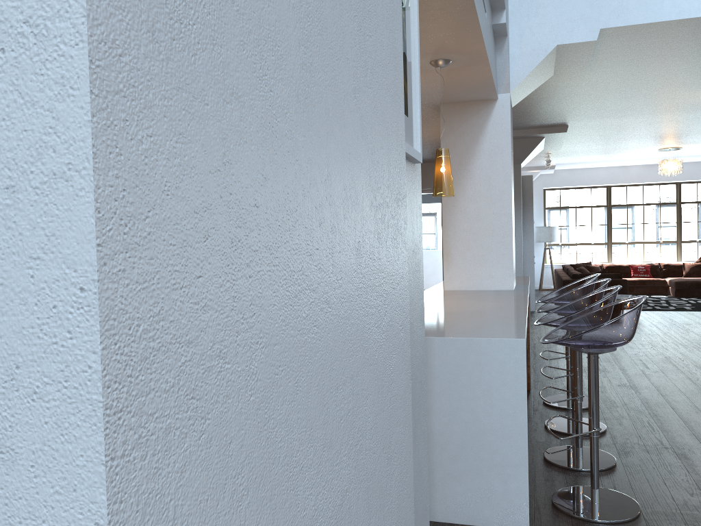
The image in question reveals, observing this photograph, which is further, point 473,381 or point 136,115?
point 473,381

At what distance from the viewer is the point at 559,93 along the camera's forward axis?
7135 mm

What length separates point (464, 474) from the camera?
277 cm

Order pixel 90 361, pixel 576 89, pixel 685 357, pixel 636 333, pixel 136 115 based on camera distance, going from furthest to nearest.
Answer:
1. pixel 636 333
2. pixel 576 89
3. pixel 685 357
4. pixel 136 115
5. pixel 90 361

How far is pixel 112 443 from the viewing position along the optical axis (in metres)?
0.24

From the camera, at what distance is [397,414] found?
73 cm

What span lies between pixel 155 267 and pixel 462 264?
5.19 m

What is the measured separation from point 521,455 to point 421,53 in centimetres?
251

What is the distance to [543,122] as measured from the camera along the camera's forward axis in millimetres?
8939

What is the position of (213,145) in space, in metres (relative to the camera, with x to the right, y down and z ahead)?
(-0.07, -0.06, 0.32)

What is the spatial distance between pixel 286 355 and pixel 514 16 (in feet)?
17.7

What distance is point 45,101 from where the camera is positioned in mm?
234

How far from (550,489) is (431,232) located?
2941 cm

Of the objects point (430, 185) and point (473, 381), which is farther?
point (430, 185)

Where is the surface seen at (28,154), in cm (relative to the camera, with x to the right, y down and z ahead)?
(-13, -4, 24)

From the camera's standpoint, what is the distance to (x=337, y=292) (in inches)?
20.1

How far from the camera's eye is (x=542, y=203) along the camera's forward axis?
15307 millimetres

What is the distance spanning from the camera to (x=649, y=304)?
11315 millimetres

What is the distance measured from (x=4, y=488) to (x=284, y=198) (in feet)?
0.75

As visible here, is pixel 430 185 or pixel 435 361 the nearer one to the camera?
pixel 435 361

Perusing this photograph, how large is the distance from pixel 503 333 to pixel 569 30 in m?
3.31

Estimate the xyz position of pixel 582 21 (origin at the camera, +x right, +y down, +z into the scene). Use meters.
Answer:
(1.90, -1.98, 4.98)

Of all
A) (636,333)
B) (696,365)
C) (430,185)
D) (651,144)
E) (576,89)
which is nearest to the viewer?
(696,365)
